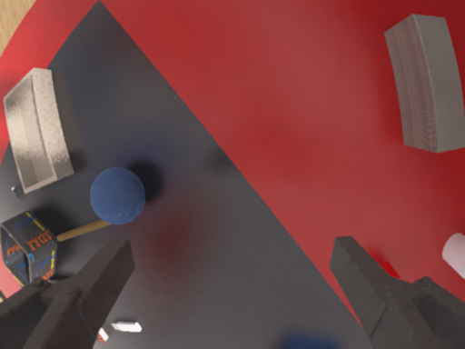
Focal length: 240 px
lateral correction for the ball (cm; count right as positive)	-8.7
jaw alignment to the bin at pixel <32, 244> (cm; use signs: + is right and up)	[-24.4, -7.5]
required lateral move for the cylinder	right
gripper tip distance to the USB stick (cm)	27.3
